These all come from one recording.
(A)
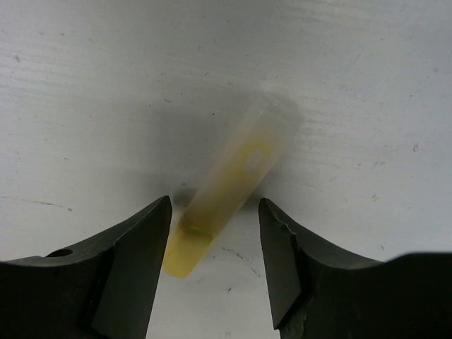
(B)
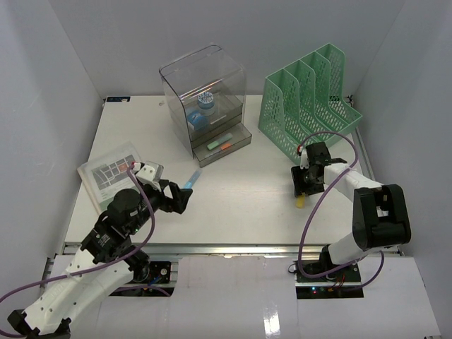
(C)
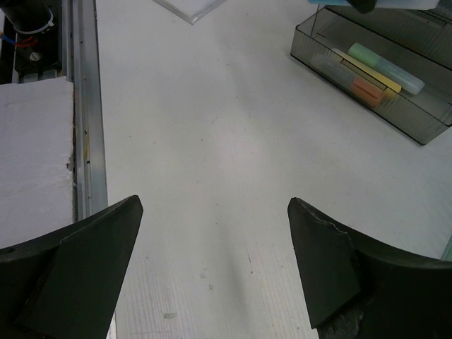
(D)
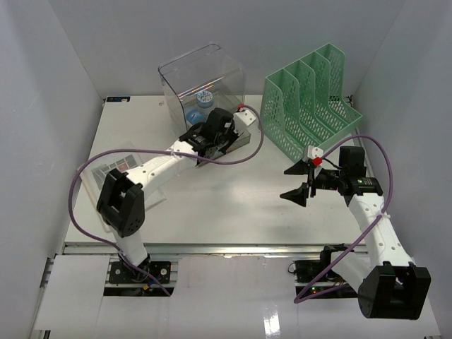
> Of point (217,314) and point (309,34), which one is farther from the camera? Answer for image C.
Depth comparison of point (309,34) and point (217,314): the farther is point (309,34).
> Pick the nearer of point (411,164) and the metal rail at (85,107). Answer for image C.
Comparing how far point (411,164) and the metal rail at (85,107) are from the camera, the nearer is point (411,164).
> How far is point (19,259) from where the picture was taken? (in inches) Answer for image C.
From where the picture was taken, point (19,259) is about 2.6 inches away.
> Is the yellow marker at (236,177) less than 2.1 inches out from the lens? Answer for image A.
no
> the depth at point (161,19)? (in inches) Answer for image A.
Relative to the camera, point (161,19) sits at a depth of 4.3 inches.
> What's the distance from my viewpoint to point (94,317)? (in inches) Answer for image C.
Point (94,317) sits 3.9 inches from the camera.
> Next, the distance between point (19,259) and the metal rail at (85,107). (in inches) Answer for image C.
Point (19,259) and the metal rail at (85,107) are 16.4 inches apart.
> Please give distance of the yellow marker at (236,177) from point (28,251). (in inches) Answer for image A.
The yellow marker at (236,177) and point (28,251) sit about 6.1 inches from each other.
